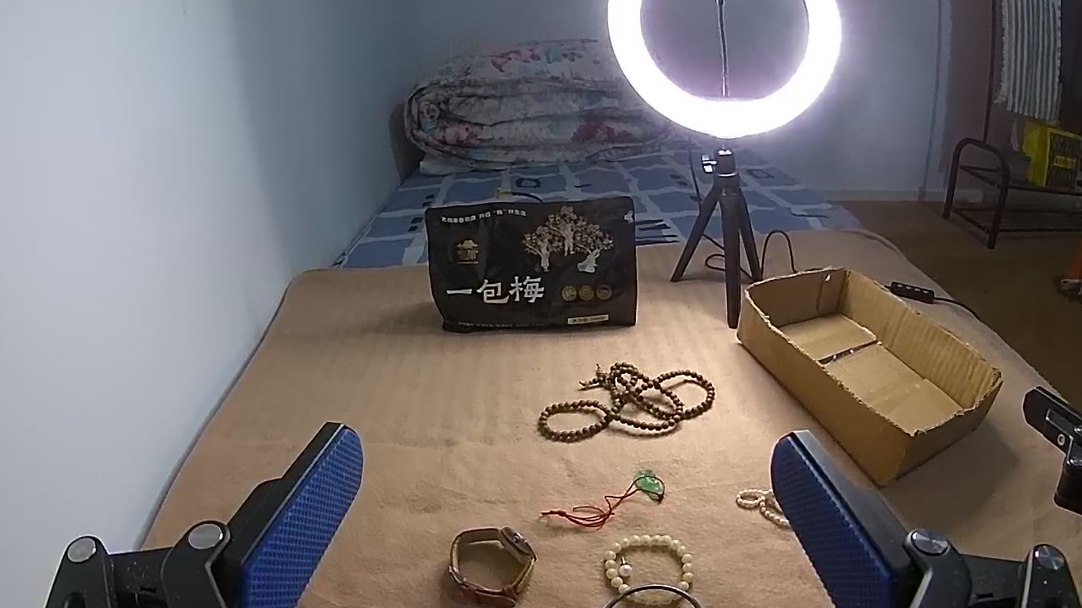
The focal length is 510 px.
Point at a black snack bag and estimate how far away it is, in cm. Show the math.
Pixel: (530, 276)
Edges: (428, 270), (636, 260)
Apparent size = sqrt((636 - 428)^2 + (270 - 260)^2) = 208 px
Physical size: about 23.6 cm
Depth = focal length * physical size / apparent size = 510 * 23.6 / 208 = 57.9 cm
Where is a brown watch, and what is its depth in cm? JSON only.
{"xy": [491, 569], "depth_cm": 31.2}
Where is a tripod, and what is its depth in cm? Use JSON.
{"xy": [723, 26], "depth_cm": 46.7}
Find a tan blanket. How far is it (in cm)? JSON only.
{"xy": [413, 412], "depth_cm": 46.1}
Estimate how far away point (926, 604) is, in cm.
4.9
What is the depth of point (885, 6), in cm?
150.9
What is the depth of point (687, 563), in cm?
30.0
